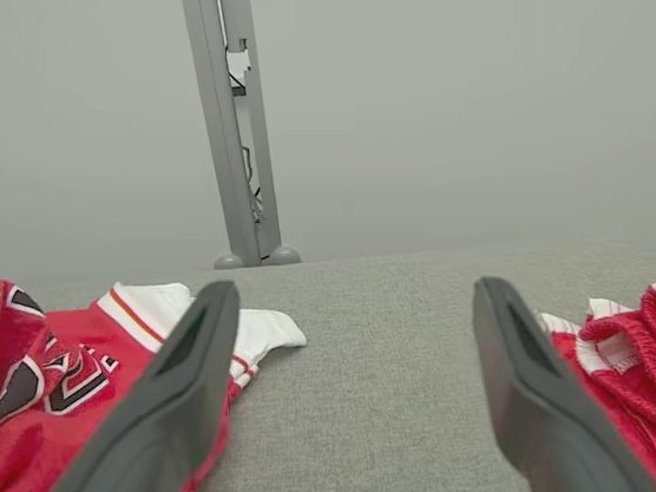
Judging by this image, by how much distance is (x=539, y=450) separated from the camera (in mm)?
79

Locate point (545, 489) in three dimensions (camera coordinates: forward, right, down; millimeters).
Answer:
(76, 28, 31)

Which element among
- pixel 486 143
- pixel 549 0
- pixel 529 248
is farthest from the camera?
pixel 486 143

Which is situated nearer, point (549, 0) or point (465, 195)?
point (549, 0)

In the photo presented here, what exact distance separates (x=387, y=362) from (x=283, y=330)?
6.1 centimetres

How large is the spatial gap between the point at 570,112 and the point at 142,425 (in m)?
0.69

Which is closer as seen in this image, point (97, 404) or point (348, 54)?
point (97, 404)

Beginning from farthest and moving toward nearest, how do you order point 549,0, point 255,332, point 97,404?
point 549,0
point 255,332
point 97,404

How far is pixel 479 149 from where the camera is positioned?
69.2 centimetres

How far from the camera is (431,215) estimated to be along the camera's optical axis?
0.73 meters

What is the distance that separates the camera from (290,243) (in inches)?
29.79

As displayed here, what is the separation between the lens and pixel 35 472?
23.1cm

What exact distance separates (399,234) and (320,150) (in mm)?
150

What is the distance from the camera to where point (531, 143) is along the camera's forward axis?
0.69 metres

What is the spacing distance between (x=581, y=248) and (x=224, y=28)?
432 millimetres

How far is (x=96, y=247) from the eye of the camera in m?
0.74

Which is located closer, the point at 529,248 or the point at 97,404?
the point at 97,404

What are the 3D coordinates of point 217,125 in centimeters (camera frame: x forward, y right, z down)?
(67.4, -12.9, -14.0)

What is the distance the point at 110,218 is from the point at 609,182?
61.5 cm

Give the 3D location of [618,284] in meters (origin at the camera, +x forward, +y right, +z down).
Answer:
(0.383, 0.191, 0.026)

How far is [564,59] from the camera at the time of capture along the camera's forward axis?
643mm

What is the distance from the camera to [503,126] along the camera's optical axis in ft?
2.23

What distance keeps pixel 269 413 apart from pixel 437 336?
0.358 feet
